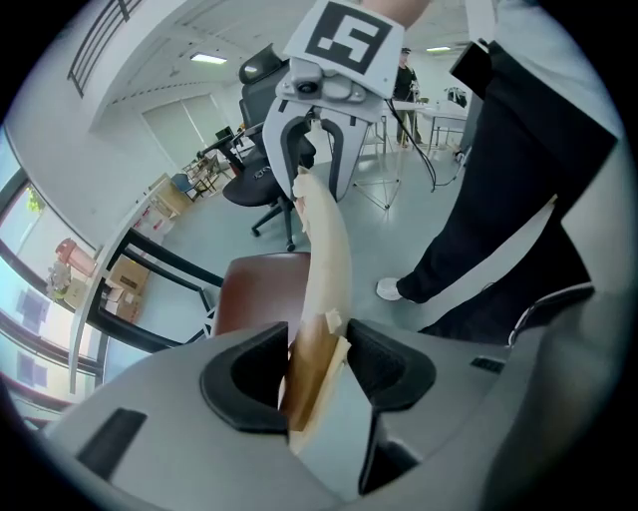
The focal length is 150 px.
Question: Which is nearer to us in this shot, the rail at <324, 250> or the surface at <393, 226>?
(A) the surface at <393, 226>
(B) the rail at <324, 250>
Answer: B

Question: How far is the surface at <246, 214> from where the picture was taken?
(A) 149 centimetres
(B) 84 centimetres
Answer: A

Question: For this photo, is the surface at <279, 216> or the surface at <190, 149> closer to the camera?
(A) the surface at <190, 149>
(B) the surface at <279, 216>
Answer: B

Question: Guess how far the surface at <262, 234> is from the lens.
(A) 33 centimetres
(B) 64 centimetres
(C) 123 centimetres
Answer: C

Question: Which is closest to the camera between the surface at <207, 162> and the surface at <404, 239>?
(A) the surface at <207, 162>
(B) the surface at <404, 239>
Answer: B

